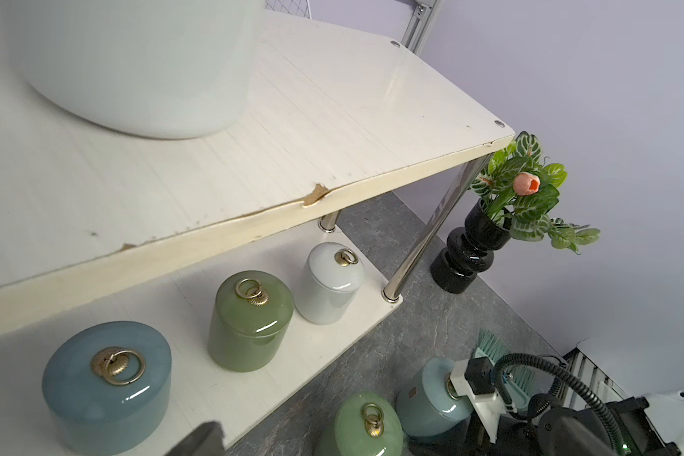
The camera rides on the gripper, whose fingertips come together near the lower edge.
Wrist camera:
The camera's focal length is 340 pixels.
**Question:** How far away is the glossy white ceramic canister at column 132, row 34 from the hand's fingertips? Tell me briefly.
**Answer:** It's 13.0 cm.

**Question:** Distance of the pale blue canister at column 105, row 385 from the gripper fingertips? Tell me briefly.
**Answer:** Looks like 24.0 cm.

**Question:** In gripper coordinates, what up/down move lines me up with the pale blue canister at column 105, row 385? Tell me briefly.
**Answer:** Move the gripper 9.7 cm down.

